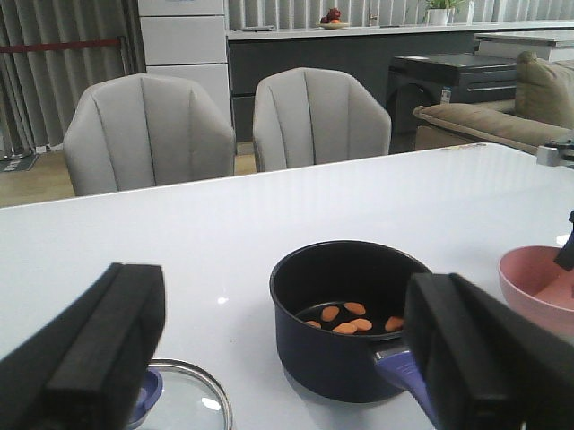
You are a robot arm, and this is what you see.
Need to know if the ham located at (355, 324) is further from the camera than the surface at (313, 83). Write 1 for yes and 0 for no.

0

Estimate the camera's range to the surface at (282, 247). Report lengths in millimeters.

It's about 691mm away.

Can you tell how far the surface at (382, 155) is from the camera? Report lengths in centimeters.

It's about 147.5cm away.

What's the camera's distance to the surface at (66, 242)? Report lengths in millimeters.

715mm from the camera.

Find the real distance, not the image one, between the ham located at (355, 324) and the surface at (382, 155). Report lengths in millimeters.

They're about 1036mm apart.

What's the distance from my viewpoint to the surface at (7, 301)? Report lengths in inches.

It's 22.6in away.

